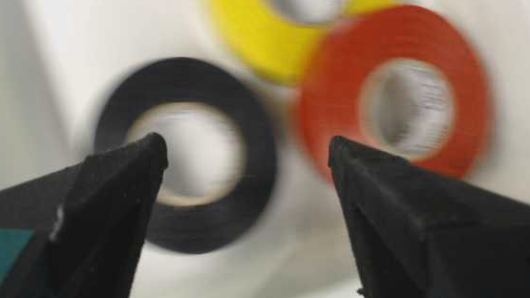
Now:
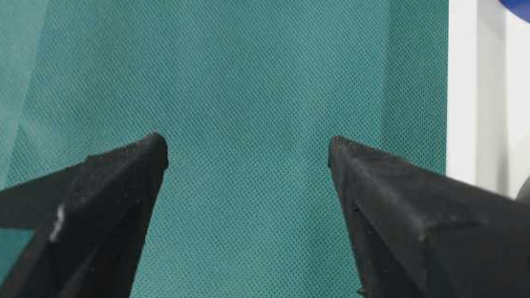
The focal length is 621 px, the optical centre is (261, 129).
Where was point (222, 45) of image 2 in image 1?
out of view
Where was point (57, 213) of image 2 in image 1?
on the gripper
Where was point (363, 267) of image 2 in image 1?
on the gripper
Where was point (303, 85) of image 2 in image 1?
out of view
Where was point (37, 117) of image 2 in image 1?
out of view
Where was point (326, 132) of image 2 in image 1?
out of view
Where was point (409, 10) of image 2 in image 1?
out of view
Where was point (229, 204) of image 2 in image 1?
out of view
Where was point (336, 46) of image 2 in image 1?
out of view
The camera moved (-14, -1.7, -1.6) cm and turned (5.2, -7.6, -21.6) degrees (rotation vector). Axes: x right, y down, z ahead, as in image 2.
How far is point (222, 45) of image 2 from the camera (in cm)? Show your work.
In image 1: out of view, so can't triangulate
Depth by eye ≈ 26.0 cm
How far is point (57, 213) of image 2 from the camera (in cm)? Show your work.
In image 1: it moves with the camera, so can't triangulate
Depth by eye ≈ 9.4 cm
